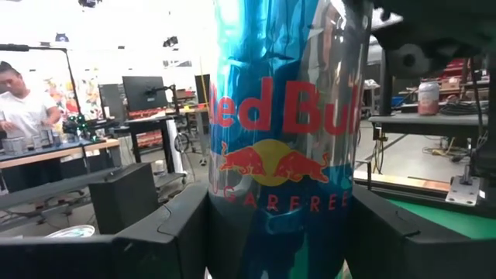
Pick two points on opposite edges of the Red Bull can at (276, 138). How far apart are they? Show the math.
Real span ≈ 4.4 cm
Opposite edges: (210, 135), (356, 143)
Apparent span = √((356 - 210)² + (143 - 135)²) = 146 px
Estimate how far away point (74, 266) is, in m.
0.04
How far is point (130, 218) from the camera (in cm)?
229.1
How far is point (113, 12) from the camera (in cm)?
404.2
